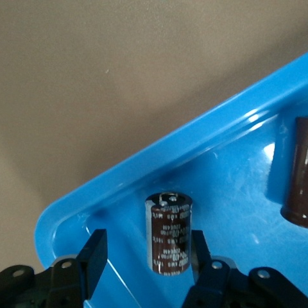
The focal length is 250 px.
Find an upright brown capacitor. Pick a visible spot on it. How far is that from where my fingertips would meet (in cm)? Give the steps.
Where the fingertips would meet: at (148, 250), depth ≈ 16.4 cm
Upright brown capacitor: at (170, 234), depth ≈ 14.8 cm
Forward = object depth − fingertip depth = 14.8 − 16.4 = -1.6 cm
Right of the fingertips ≈ 1.5 cm
Down from the fingertips ≈ -1.6 cm
Total distance = √(forward² + right² + down²) = √((-1.6)² + 1.5² + (-1.6)²) = 2.7 cm
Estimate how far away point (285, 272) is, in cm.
17.4
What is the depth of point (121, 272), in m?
0.194
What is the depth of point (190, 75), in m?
0.155
